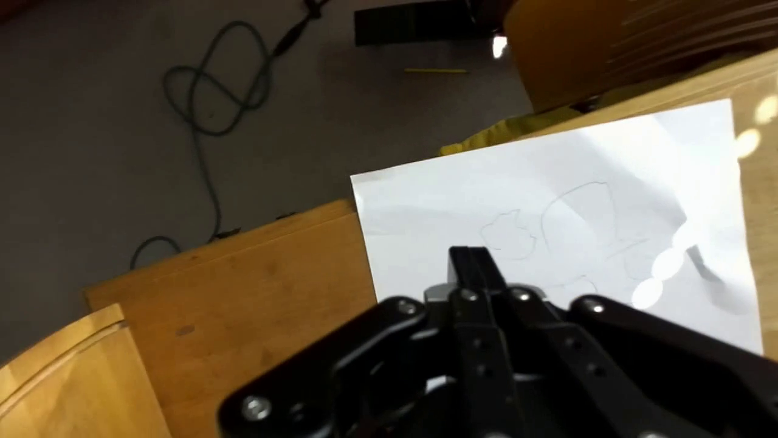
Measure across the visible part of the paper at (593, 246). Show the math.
Physical size ≈ 28.2 cm
Opposite edges: (372, 276), (745, 226)
Size in pixels = sqrt((745 - 372)^2 + (276 - 226)^2) = 376 px
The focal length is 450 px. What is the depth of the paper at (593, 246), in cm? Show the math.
Depth = focal length * physical size / size in pixels = 450 * 28.2 / 376 = 33.8 cm
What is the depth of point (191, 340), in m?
0.416
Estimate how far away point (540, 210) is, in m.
0.349
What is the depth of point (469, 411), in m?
0.076
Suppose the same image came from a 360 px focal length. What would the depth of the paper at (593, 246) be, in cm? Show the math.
Depth = focal length * physical size / size in pixels = 360 * 28.2 / 376 = 27.0 cm
